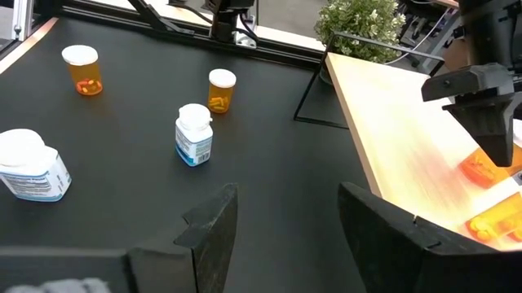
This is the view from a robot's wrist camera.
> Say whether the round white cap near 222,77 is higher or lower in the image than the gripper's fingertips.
Higher.
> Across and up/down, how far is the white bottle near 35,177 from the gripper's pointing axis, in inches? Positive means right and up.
(-9.7, -2.7)
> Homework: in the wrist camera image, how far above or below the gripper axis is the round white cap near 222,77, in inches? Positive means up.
+0.4
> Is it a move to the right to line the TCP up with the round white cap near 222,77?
No.
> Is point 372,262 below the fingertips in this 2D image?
Yes.
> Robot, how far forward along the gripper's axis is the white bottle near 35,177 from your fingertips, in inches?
5.8
